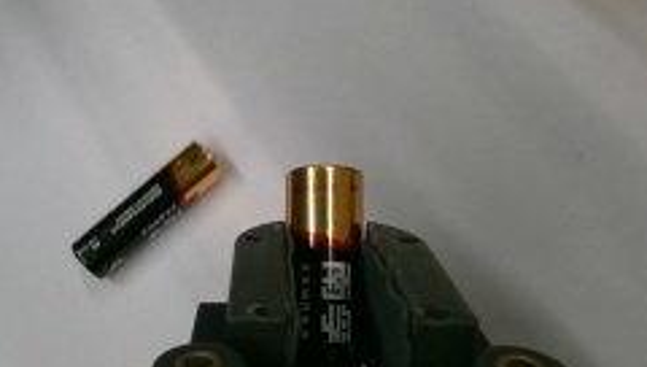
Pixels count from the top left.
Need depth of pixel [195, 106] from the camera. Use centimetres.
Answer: About 19.4 centimetres.
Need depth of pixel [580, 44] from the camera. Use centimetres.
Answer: About 18.4 centimetres.
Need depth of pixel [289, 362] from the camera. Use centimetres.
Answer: About 7.2 centimetres.
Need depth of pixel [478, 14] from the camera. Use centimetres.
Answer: About 19.3 centimetres.
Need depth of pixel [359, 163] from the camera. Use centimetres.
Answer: About 17.8 centimetres.
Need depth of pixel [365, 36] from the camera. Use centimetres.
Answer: About 19.6 centimetres.
